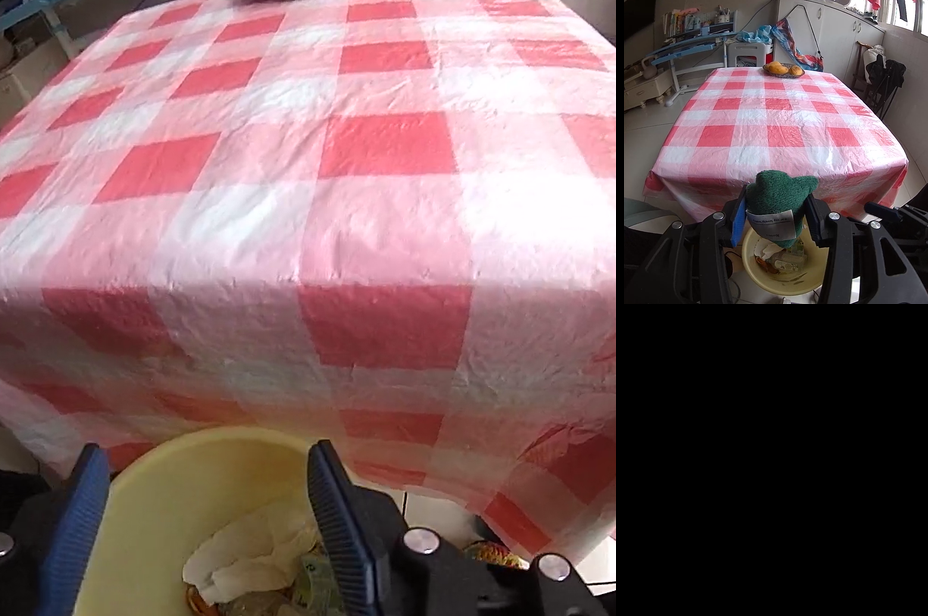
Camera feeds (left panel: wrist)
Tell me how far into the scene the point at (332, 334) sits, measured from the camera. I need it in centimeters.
16 centimeters.
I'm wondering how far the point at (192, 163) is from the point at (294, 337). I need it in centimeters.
10 centimeters or so.
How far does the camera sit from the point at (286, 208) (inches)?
Looks like 7 inches.
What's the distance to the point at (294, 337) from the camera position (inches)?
The point at (294, 337) sits about 7 inches away.
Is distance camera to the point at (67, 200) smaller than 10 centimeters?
no
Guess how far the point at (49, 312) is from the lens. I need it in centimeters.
18 centimeters from the camera.
